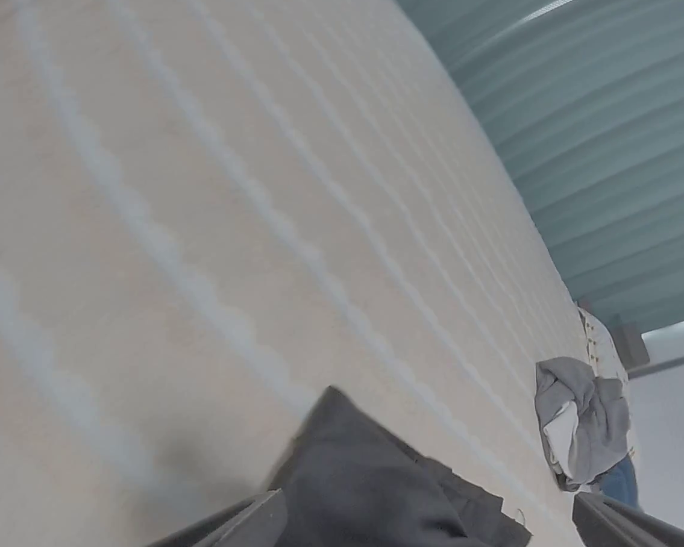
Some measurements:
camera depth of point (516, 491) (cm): 25.8
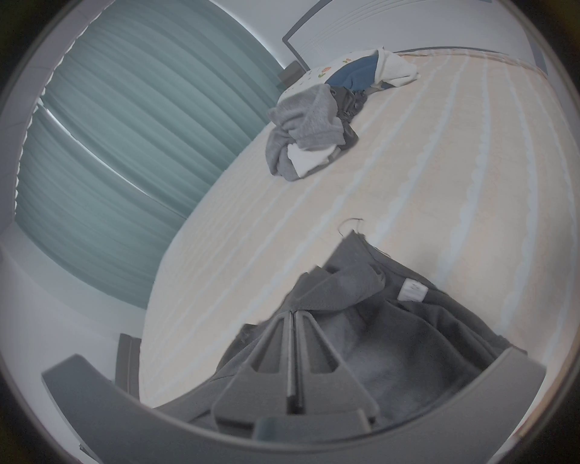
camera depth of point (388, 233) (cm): 15.4
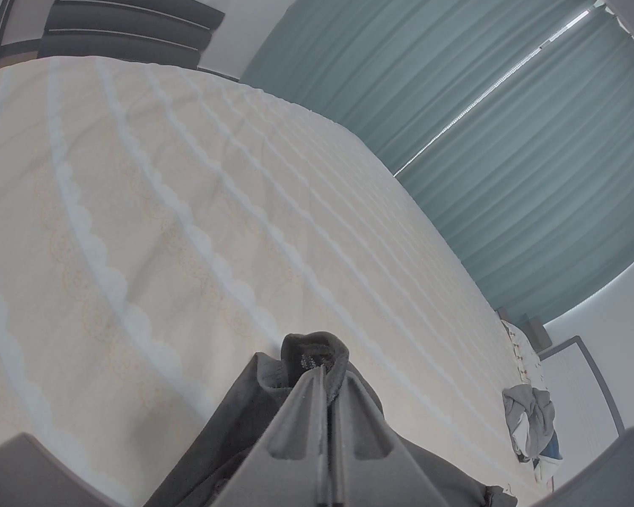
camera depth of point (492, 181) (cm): 114.8
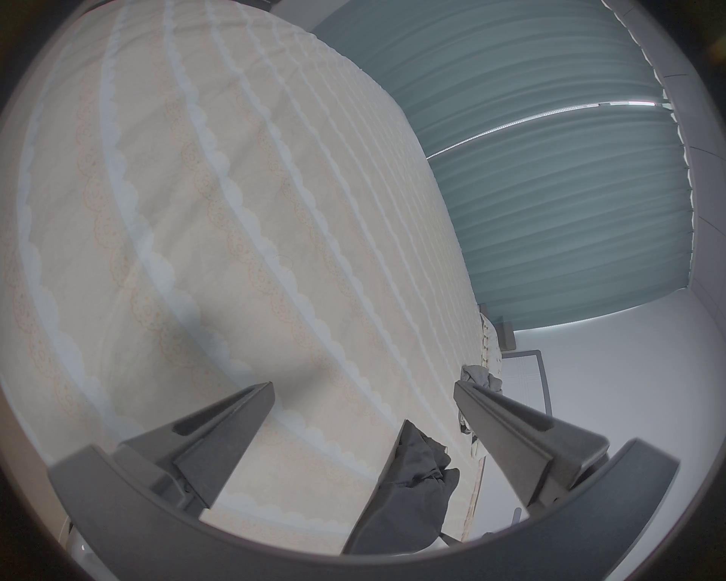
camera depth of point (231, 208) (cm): 12.7
